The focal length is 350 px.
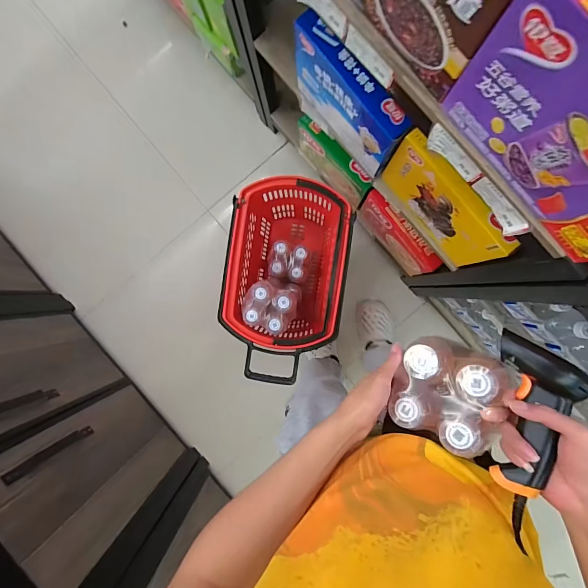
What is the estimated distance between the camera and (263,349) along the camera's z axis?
1.016 m

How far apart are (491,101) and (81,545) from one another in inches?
44.48

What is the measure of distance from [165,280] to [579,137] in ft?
6.686

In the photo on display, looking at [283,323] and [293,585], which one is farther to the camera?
[283,323]

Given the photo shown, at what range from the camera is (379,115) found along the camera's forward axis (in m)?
0.638

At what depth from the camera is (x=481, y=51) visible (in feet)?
1.189

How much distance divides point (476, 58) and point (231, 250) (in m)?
0.763

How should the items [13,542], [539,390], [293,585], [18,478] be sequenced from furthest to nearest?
1. [18,478]
2. [13,542]
3. [539,390]
4. [293,585]

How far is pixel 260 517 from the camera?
36.0 centimetres

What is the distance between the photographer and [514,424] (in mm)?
386

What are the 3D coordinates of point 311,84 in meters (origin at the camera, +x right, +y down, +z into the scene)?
(0.038, -0.455, 0.762)

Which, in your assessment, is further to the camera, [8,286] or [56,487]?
[8,286]

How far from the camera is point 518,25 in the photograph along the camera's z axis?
0.311 meters

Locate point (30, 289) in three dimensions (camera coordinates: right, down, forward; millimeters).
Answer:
(-1038, -18, 1380)

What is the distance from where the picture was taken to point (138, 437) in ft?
3.875

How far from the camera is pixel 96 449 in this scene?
3.361ft

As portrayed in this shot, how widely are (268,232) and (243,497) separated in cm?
104.5

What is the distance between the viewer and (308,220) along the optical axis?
131.8cm

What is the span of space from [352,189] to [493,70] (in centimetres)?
71.6

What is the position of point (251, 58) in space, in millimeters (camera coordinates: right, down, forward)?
(-117, -651, 967)

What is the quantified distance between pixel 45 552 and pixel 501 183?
1080 millimetres

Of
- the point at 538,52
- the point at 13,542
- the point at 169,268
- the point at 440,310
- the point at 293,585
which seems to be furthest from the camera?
the point at 169,268

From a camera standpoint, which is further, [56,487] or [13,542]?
[56,487]
